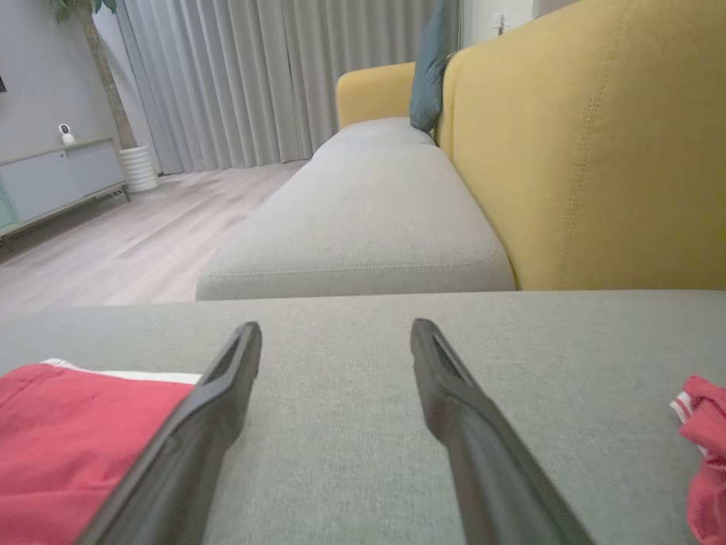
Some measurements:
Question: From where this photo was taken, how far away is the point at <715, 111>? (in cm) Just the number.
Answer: 41.9

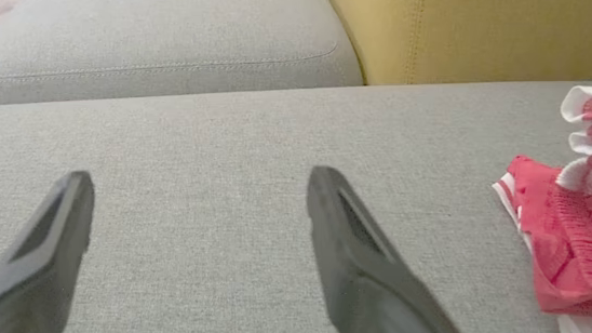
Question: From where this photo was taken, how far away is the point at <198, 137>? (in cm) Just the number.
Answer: 40.7

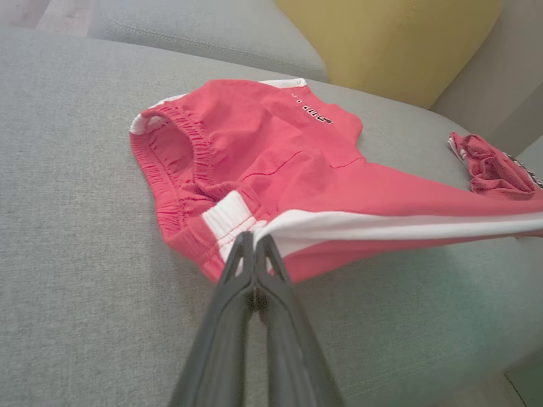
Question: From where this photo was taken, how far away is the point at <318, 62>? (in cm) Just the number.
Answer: 73.1

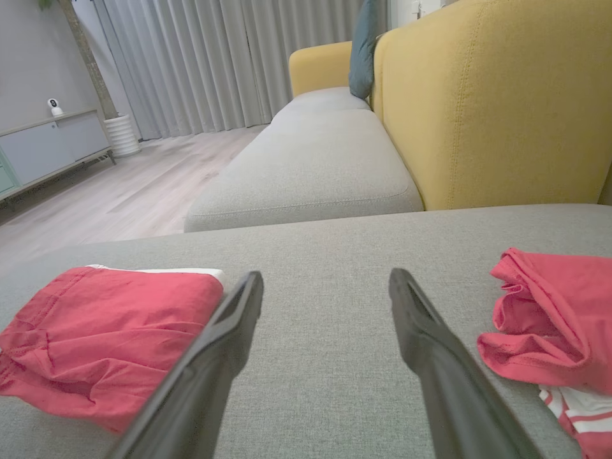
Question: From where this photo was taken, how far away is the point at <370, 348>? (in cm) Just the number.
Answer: 26.1

